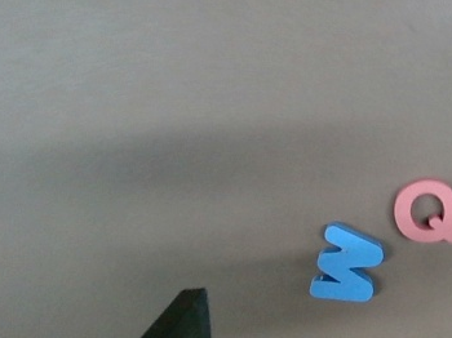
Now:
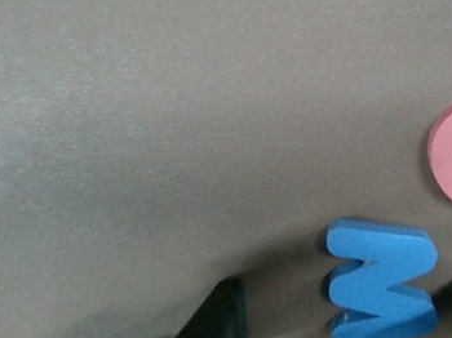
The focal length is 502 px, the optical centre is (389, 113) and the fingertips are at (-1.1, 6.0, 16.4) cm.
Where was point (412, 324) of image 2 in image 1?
[357, 292]
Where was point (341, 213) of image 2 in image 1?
[337, 219]
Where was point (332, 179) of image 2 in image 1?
[338, 199]
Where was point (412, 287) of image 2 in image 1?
[364, 272]
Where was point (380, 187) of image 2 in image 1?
[363, 212]
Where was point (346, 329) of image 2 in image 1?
[320, 284]
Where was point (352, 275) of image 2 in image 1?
[332, 254]
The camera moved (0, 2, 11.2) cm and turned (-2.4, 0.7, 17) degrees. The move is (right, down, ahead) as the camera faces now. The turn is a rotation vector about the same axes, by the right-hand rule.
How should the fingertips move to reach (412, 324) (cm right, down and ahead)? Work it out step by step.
In image 1: (357, 292)
Lens distortion: small
Corrected for the turn = (357, 292) rotated by (2.4, -0.7, -17) degrees = (401, 271)
Parallax in y = 271 − 324 = -53 px
Pixels from centre = 271 − 113 = 158 px
Depth = (focal length × move down − pixels from centre × move ahead) / parallax = (502 × 2 − 158 × 11.2) / (-53) = (1004 − 1769.6) / (-53) = -765.6 / (-53) = 14.4 cm
Right of the camera = (x − centre x) × depth / focal length = (412 − 389) × 14.4 / 502 = 0.7 cm
Down from the camera = (y − centre y) × depth / focal length = (324 − 113) × 14.4 / 502 = 6.1 cm
From the fingertips = (right, down, depth) − fingertips = (0.7, 6.1, 14.4) − (-1.1, 6.0, 16.4) = (1.8, 0.1, -2.0) cm
Would the fingertips close on that exact spot? yes
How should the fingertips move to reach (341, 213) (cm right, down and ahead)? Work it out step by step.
In image 1: (337, 219)
Lens distortion: small
Corrected for the turn = (337, 219) rotated by (2.4, -0.7, -17) degrees = (361, 209)
Parallax in x = 361 − 341 = 20 px
Pixels from centre = 361 − 389 = -28 px
Depth = (focal length × move right − pixels from centre × move ahead) / parallax = (502 × 0 − (-28) × 11.2) / 20 = (0 − (-313.6)) / 20 = 313.6 / 20 = 15.7 cm
Right of the camera = (x − centre x) × depth / focal length = (341 − 389) × 15.7 / 502 = -1.5 cm
Down from the camera = (y − centre y) × depth / focal length = (213 − 113) × 15.7 / 502 = 3.1 cm
From the fingertips = (right, down, depth) − fingertips = (-1.5, 3.1, 15.7) − (-1.1, 6.0, 16.4) = (-0.4, -2.9, -0.7) cm
Would the fingertips close on that exact spot? no
